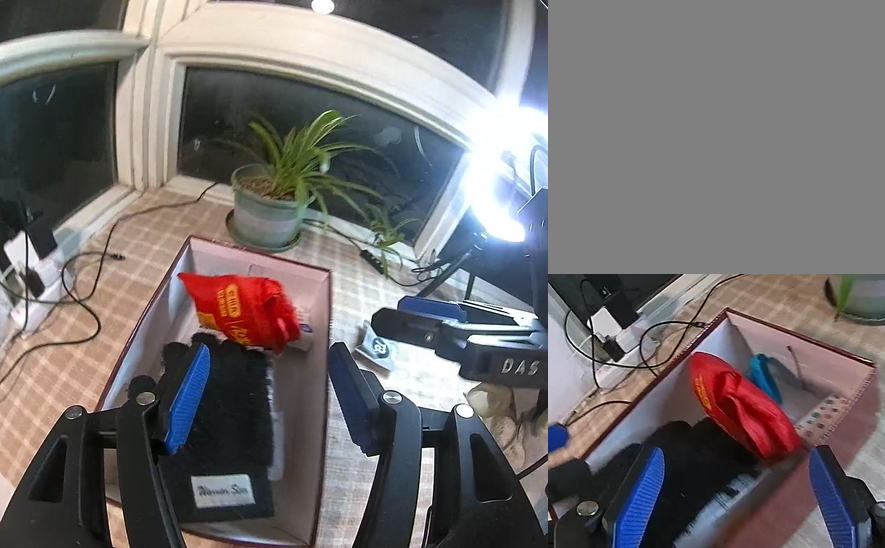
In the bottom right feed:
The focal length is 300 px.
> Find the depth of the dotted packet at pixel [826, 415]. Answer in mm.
265mm
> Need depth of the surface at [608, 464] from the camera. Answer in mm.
304mm
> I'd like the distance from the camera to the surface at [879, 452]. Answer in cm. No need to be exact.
26cm
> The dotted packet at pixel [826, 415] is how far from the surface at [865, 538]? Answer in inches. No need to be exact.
8in
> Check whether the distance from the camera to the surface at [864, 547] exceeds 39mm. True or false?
True
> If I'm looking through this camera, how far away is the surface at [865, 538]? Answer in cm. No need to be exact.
7cm
